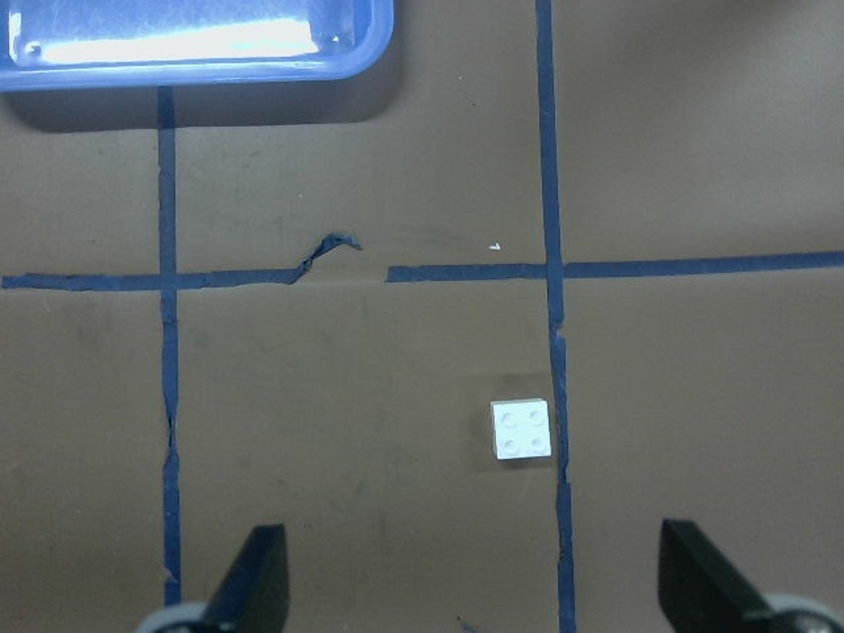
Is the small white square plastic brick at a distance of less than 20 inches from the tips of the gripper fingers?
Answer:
yep
